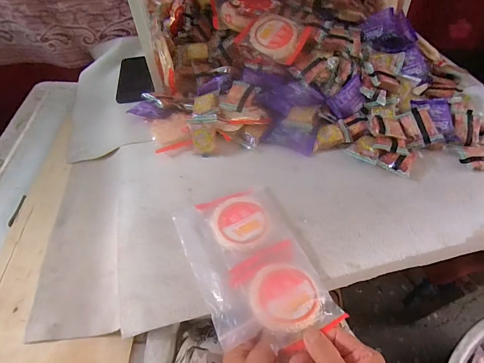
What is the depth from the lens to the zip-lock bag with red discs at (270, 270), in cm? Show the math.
Opposite edges: (230, 194), (290, 346)
Actual size across the line of sight ≈ 19.8 cm
Size in the image = sqrt((290 - 230)^2 + (346 - 194)^2) = 163 px
Focal length ≈ 310 px
Distance = focal length * actual size / size in the image = 310 * 19.8 / 163 = 37.7 cm
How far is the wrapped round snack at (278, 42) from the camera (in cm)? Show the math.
Opposite edges: (246, 27), (299, 53)
Actual size across the line of sight ≈ 10.3 cm
Size in the image = sqrt((299 - 246)^2 + (53 - 27)^2) = 59 px
Distance = focal length * actual size / size in the image = 310 * 10.3 / 59 = 54.1 cm
